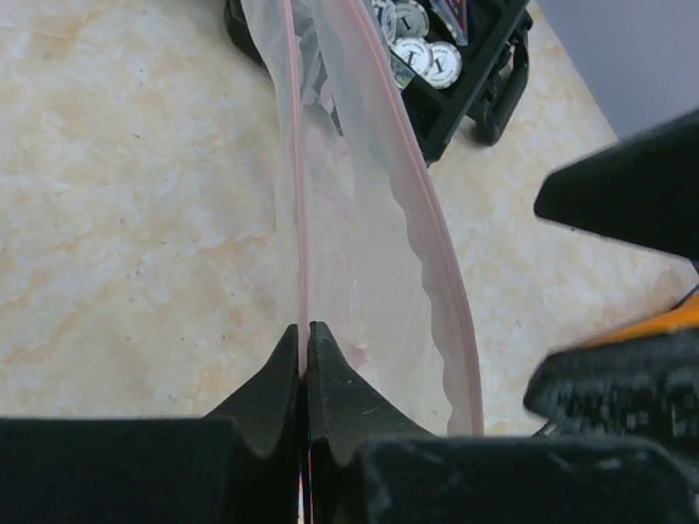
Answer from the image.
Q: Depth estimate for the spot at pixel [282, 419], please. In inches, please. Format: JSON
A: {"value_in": 3.2}
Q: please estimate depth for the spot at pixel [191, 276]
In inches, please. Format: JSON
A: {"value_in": 14.5}
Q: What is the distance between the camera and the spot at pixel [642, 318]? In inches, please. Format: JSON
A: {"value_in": 22.7}
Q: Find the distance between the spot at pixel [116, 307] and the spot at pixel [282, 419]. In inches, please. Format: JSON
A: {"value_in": 11.6}
